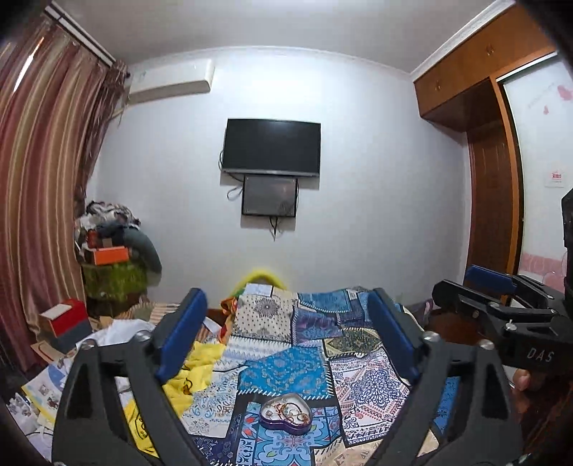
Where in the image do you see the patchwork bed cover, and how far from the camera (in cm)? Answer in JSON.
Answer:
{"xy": [287, 371], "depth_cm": 47.8}

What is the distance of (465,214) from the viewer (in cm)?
182.4

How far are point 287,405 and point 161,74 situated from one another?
2344 millimetres

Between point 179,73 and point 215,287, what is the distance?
189.0 centimetres

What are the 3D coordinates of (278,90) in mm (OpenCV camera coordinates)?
(-76, -1199, 1607)

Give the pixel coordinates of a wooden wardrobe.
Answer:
(491, 201)

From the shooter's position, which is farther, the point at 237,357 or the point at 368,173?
the point at 368,173

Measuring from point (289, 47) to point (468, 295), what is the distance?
7.621ft

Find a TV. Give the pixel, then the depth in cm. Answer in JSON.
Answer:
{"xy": [271, 149], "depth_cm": 157.7}

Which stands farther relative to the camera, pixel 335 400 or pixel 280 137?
pixel 280 137

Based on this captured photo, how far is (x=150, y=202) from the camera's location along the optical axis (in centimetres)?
159.2

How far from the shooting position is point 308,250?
1.73 meters

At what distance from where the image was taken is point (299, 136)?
1.59 m

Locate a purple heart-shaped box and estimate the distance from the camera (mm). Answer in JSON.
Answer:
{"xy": [287, 413], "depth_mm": 319}

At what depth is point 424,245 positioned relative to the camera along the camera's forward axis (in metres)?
1.80

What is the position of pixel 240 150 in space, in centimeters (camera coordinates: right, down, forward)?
(-35.0, -60.5, 156.0)

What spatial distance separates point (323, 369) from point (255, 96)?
1893 mm

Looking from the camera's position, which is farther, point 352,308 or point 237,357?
point 352,308

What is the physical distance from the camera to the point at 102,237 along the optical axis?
115.1 centimetres

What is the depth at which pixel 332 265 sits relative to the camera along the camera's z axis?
5.742 ft

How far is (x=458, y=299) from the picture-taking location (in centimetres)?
10.1
